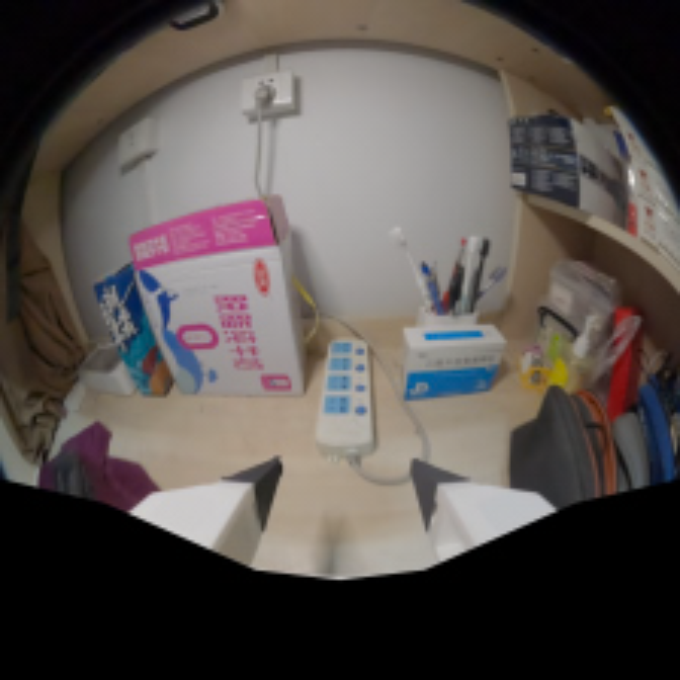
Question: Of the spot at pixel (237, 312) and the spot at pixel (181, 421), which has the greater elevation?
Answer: spot at pixel (237, 312)

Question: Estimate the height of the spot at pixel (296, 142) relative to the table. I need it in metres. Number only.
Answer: 0.377

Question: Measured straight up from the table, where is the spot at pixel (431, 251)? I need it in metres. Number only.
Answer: 0.174

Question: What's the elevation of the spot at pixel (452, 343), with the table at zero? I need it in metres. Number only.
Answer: 0.100

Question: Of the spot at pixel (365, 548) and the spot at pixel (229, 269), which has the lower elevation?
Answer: spot at pixel (365, 548)

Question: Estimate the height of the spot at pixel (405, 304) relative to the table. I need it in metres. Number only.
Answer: 0.067

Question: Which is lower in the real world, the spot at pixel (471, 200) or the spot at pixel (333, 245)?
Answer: spot at pixel (333, 245)

